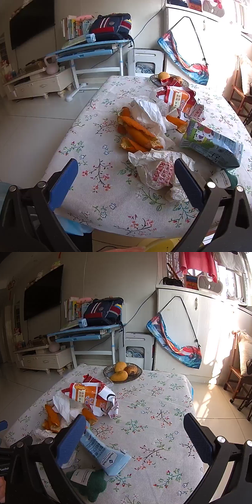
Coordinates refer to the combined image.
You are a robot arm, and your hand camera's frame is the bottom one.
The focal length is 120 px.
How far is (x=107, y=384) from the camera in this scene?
0.408 m

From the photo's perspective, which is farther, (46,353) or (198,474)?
(46,353)

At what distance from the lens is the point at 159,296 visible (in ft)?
2.867

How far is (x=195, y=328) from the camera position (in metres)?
0.907

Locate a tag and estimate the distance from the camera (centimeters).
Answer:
(81, 476), 12.7 centimeters

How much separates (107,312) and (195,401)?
1.096 m

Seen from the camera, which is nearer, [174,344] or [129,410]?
[129,410]

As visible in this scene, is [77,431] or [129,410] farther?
[129,410]

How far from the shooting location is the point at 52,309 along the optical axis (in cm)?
140.1

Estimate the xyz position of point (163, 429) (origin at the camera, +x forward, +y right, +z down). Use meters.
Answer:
(0.235, 0.080, 0.113)

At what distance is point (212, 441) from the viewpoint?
5.5 cm

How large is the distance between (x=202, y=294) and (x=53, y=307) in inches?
78.05

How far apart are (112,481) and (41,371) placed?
201.0 cm

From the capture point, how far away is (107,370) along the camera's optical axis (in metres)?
0.475

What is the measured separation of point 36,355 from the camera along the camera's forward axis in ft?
4.643

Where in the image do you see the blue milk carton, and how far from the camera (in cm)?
(105, 455), 14.2 cm

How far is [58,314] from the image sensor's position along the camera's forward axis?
4.670 feet

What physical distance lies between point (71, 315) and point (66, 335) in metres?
0.329

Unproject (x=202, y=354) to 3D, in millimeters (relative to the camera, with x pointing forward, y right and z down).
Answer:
(1003, 762, -247)
